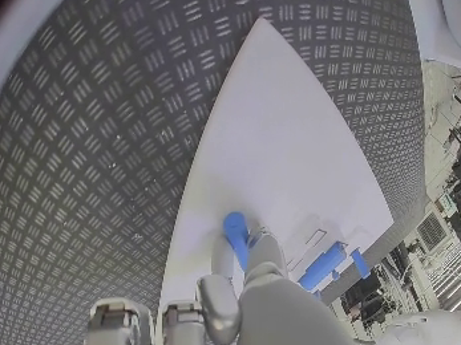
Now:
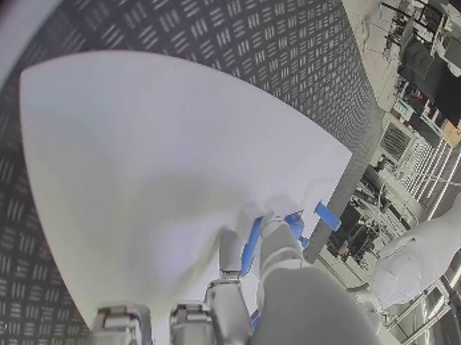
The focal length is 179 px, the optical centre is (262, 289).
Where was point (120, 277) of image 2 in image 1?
[221, 203]
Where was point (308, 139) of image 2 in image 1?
[368, 191]
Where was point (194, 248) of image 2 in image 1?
[271, 222]
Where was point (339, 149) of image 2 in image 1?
[384, 210]
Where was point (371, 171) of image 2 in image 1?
[403, 248]
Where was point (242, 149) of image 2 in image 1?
[329, 172]
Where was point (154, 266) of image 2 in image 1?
[244, 213]
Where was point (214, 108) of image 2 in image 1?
[328, 135]
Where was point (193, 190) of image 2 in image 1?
[293, 179]
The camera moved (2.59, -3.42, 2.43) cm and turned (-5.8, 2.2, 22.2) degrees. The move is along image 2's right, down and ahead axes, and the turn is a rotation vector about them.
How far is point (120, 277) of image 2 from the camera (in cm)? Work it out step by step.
In image 1: (221, 203)
Lens distortion: too large to triangulate
Depth ≈ 7.3 cm
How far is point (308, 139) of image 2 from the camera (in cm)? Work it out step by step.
In image 1: (368, 191)
Lens distortion: too large to triangulate
Depth ≈ 13.9 cm
